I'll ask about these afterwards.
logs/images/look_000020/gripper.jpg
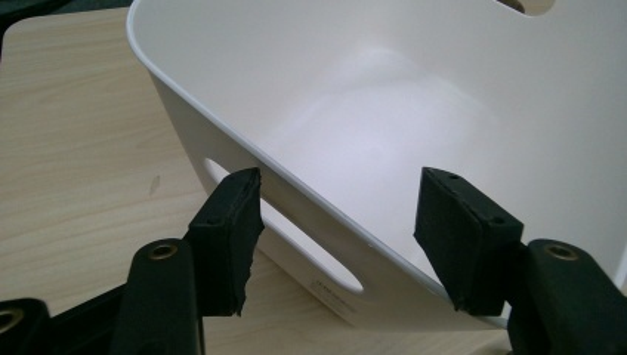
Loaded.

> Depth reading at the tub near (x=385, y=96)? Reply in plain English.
Roughly 29.8 centimetres from the viewpoint.
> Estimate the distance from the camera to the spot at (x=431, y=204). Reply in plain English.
Close to 9.4 centimetres.
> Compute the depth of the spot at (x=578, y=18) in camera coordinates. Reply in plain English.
The camera is 24.3 centimetres from the spot at (x=578, y=18).
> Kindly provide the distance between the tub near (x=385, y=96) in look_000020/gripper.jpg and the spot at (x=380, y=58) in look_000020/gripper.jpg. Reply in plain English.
Just about 4.7 centimetres.
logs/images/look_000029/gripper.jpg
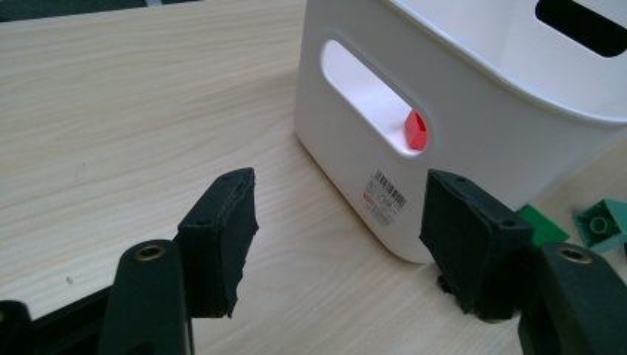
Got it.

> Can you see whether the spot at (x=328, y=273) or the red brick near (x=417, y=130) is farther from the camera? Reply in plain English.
That's the red brick near (x=417, y=130).
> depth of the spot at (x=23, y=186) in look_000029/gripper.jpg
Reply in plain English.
Its depth is about 21.4 centimetres.
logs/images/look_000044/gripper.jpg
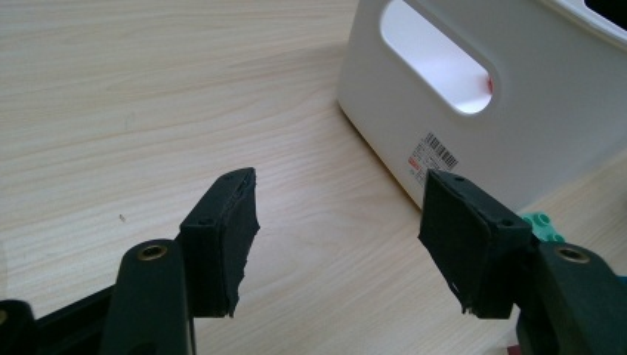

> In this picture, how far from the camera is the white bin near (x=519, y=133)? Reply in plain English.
Roughly 14.8 centimetres.
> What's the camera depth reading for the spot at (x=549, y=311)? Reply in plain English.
It's roughly 5.8 centimetres from the lens.
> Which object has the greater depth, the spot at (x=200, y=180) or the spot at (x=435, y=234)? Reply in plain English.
The more distant is the spot at (x=200, y=180).
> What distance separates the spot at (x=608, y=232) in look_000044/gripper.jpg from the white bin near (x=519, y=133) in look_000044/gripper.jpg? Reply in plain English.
Roughly 19.4 centimetres in a straight line.
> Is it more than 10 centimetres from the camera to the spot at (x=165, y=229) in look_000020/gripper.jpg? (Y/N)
Y
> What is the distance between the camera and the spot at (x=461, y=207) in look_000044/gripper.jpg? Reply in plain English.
About 8.1 centimetres.
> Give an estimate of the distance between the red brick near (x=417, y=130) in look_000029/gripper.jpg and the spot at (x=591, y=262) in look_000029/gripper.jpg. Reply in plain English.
Close to 22.2 centimetres.
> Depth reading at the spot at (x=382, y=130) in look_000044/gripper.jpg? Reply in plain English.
I'd say 22.9 centimetres.
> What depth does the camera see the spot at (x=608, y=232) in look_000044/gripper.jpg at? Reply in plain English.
It's roughly 26.0 centimetres from the lens.
